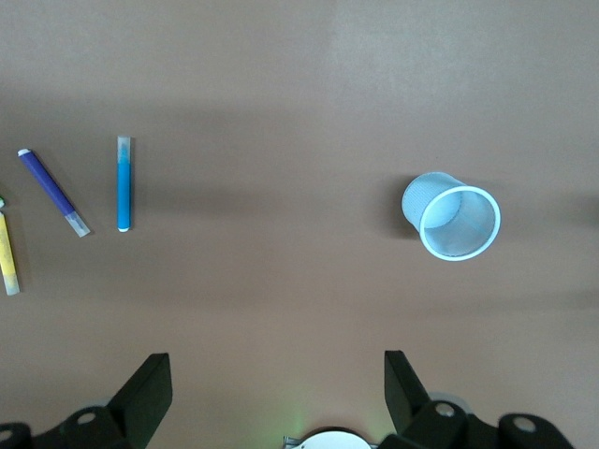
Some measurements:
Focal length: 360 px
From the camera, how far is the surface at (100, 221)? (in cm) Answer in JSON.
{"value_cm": 51.1}
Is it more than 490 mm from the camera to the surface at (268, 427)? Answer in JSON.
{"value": true}
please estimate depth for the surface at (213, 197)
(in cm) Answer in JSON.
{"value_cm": 49.7}
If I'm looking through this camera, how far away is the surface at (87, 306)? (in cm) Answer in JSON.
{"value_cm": 56.5}
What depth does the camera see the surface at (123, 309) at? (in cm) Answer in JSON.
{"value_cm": 56.7}
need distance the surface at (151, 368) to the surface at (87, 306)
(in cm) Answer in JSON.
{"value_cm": 52.0}
